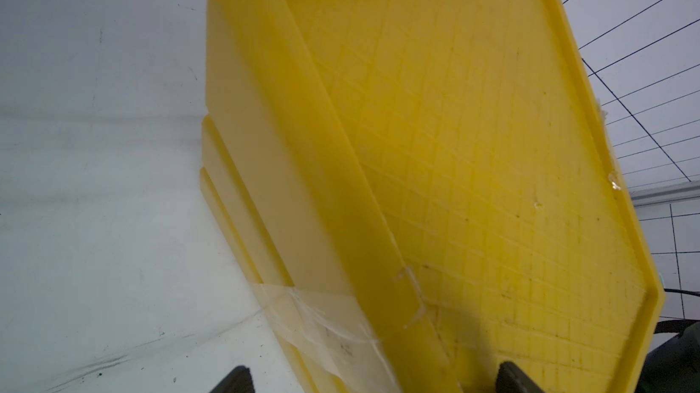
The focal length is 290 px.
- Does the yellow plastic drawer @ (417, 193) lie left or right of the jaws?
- right
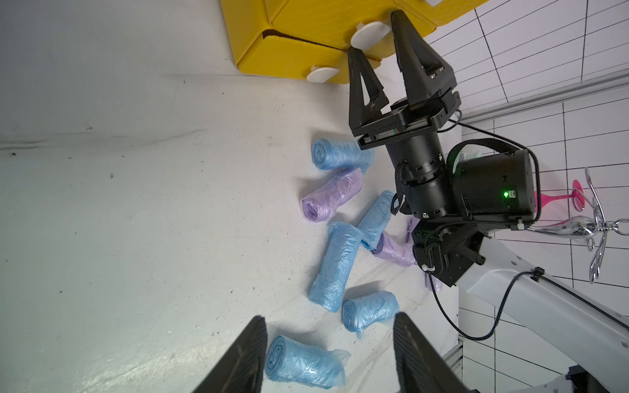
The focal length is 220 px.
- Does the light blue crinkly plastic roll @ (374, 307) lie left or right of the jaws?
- right
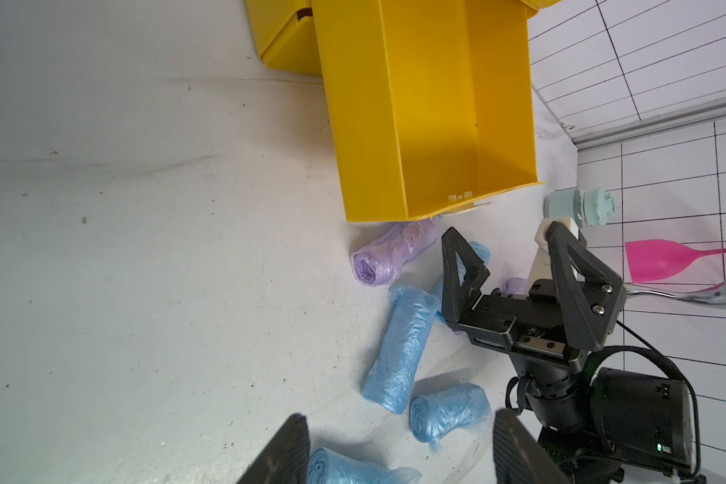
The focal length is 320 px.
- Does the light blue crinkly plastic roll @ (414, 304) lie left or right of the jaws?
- right
